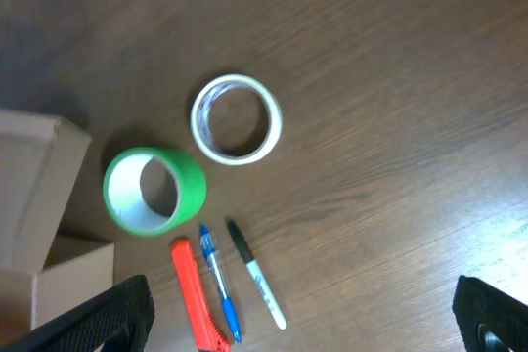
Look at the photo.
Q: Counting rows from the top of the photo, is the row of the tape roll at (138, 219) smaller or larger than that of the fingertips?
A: Smaller.
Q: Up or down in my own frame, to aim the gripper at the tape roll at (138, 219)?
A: Down.
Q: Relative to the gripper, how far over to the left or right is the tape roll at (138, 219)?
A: Left: 7.2 inches.
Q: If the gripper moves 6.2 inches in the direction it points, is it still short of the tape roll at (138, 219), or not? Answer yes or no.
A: Yes.
